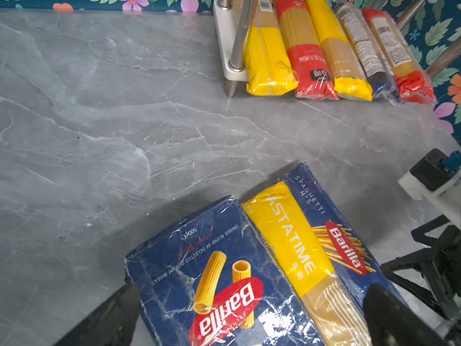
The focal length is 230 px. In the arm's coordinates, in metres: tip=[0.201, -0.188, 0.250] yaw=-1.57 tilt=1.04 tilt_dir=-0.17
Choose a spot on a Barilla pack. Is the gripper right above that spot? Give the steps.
Barilla pack: at (226, 317)
Spot straight below the gripper: (210, 307)
Gap right in the picture ≈ 0.018 m
Gap up in the picture ≈ -0.008 m
Picture right, in the arm's axes = (cos(yaw), sin(yaw)) = (cos(-1.57), sin(-1.57)) = (0.001, -1.000)
Picture up, in the arm's axes = (-sin(yaw), cos(yaw)) = (1.000, 0.001)
Move = gap right · picture right + gap up · picture up = 0.018 · (0.001, -1.000) + (-0.008) · (1.000, 0.001) = (-0.008, -0.018) m
Goal = tip + move = (0.201, -0.188) + (-0.008, -0.018) = (0.193, -0.206) m
Length of the move = √((-0.008)² + (-0.018)²) = 0.01970 m
Lined up (within 0.02 m)? 0.01970 < 0.02, so yes
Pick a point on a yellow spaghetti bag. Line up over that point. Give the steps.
Yellow spaghetti bag: at (351, 86)
Spot straight below the gripper: (210, 307)
Gap right in the picture ≈ 0.221 m
Gap up in the picture ≈ 0.330 m
Picture right, in the arm's axes = (cos(yaw), sin(yaw)) = (cos(-1.57), sin(-1.57)) = (0.001, -1.000)
Picture up, in the arm's axes = (-sin(yaw), cos(yaw)) = (1.000, 0.001)
Move = gap right · picture right + gap up · picture up = 0.221 · (0.001, -1.000) + 0.330 · (1.000, 0.001) = (0.330, -0.221) m
Goal = tip + move = (0.201, -0.188) + (0.330, -0.221) = (0.531, -0.409) m
Length of the move = √(0.330² + (-0.221)²) = 0.397 m
Lined up to begin with (within 0.02 m)? 0.397 ≥ 0.02, so no
